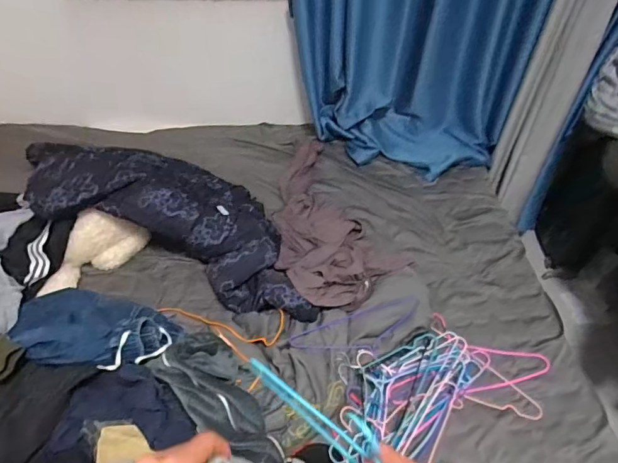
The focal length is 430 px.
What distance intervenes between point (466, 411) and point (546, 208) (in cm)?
115.7

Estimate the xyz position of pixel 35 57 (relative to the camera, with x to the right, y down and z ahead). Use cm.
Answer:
(-109.5, -69.7, 173.6)

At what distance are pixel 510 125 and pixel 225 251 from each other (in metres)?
1.22

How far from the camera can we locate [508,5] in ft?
4.76

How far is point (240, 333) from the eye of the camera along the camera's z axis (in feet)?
3.77

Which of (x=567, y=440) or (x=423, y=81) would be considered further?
(x=423, y=81)

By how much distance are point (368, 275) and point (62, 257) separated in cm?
88.8

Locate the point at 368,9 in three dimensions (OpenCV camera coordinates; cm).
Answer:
(19.1, -71.3, 139.4)

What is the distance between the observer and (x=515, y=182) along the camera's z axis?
1.80 meters

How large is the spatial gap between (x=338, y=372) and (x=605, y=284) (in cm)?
126.0

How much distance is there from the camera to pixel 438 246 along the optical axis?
1.44m

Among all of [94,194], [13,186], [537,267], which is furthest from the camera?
[537,267]

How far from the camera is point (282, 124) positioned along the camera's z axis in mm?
1888

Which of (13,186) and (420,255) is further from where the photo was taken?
(13,186)

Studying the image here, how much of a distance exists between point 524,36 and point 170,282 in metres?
1.46

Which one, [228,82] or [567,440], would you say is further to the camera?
[228,82]

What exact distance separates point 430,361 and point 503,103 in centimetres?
108.1

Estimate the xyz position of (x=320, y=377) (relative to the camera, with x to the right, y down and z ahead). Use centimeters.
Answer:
(2.6, 34.8, 103.6)

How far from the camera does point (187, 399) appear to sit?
902 mm

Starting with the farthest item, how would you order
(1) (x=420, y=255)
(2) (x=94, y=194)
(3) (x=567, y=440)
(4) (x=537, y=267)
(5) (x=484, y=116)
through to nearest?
(4) (x=537, y=267)
(5) (x=484, y=116)
(1) (x=420, y=255)
(2) (x=94, y=194)
(3) (x=567, y=440)

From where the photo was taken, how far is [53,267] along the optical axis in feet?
4.04

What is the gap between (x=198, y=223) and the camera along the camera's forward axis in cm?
122.2

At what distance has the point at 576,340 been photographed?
5.271 feet
